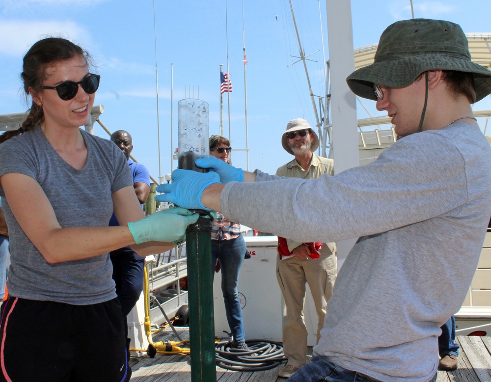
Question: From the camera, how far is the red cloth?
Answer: 15.2 feet

